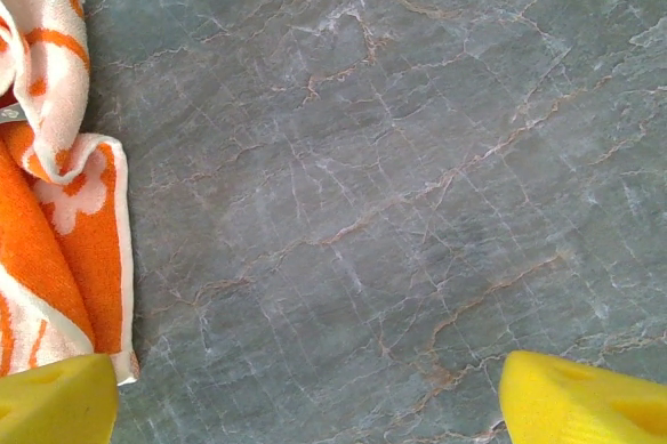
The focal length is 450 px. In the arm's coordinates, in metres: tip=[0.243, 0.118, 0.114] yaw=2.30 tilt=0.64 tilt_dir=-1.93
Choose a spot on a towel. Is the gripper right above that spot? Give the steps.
Towel: pixel (45, 199)
Spot straight below the gripper: (386, 313)
Error right in the image ≈ -0.180 m
Error up in the image ≈ 0.055 m
Image right, in the arm's axes = (cos(yaw), sin(yaw)) = (cos(2.30), sin(2.30)) = (-0.666, 0.746)
Image up, in the arm's axes = (-sin(yaw), cos(yaw)) = (-0.746, -0.666)
Move = error right × image right + error up × image up = -0.180 × (-0.666, 0.746) + 0.055 × (-0.746, -0.666) = (0.079, -0.171) m
Goal = tip + move = (0.243, 0.118) + (0.079, -0.171) = (0.322, -0.053) m
Distance to move = √(0.079² + (-0.171)²) = 0.188 m
Lined up (within 0.02 m)? 0.188 ≥ 0.02, so no
